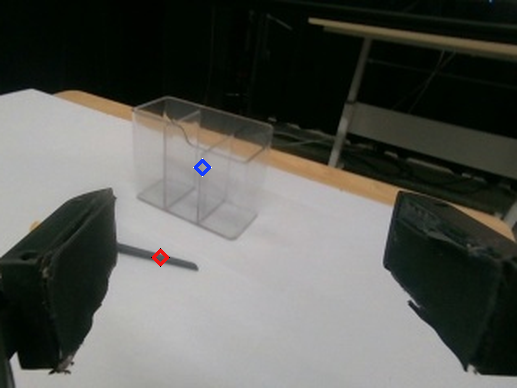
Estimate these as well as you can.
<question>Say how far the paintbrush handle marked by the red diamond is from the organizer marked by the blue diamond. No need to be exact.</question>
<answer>9 cm.</answer>
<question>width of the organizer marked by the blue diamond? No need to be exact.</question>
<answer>13 cm.</answer>
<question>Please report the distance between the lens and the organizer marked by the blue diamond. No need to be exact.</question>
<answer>32 cm.</answer>
